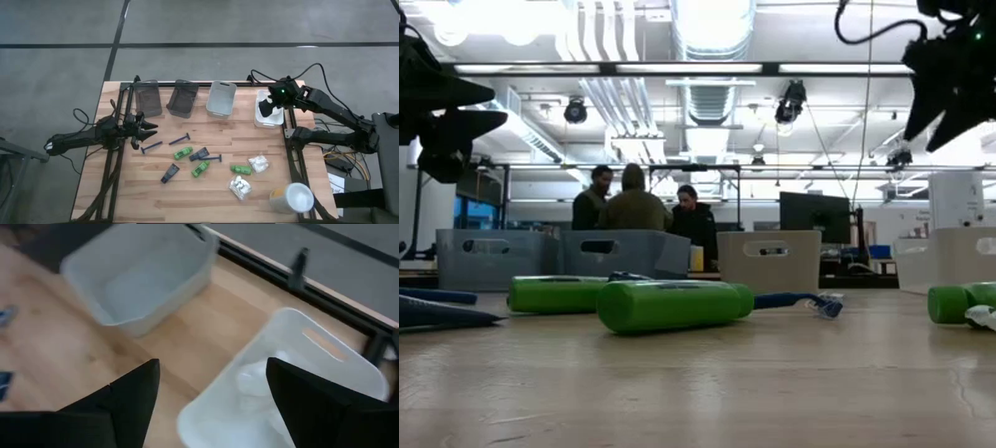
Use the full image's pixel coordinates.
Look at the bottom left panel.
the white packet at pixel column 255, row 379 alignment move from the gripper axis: Right by 6 cm; down by 8 cm.
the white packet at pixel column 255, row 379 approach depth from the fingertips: 12 cm.
